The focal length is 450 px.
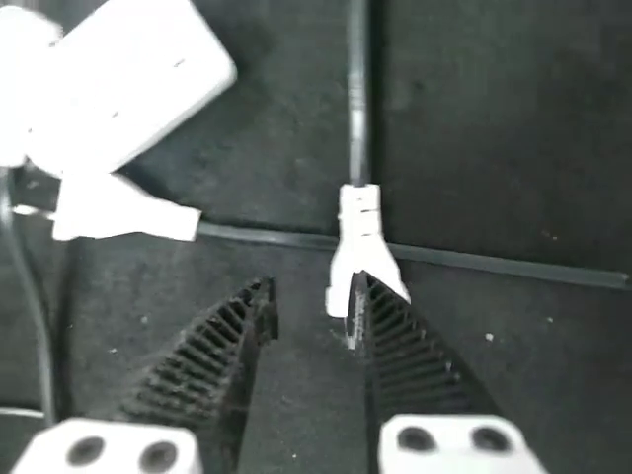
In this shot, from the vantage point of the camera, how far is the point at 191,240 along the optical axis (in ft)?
0.463

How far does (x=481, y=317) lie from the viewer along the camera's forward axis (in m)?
0.145

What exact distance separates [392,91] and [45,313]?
0.133 metres

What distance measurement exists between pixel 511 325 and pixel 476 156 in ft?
0.185

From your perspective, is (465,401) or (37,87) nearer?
(465,401)

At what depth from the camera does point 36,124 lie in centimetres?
11.8

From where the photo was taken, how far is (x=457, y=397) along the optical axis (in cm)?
8.5

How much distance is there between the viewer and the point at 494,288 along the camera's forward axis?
0.142m

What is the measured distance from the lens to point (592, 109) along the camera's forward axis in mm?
125

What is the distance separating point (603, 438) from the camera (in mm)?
156

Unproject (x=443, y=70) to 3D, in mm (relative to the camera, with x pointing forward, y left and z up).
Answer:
(124, -37, 44)

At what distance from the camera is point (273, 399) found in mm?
157

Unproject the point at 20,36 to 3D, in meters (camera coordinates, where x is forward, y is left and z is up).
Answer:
(0.116, 0.075, 0.050)

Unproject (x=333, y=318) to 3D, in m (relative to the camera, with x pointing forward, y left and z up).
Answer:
(0.147, -0.008, -0.029)

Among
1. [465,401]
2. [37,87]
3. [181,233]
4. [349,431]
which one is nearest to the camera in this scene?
[465,401]

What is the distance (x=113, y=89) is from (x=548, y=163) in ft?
0.395

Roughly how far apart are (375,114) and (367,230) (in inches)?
1.33

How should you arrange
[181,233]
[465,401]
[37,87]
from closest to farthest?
1. [465,401]
2. [37,87]
3. [181,233]

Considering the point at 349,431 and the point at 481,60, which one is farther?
the point at 349,431

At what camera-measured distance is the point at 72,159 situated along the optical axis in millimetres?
119

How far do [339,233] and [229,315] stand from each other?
0.144ft

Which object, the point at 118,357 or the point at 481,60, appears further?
the point at 118,357

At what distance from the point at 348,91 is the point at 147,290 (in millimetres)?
89
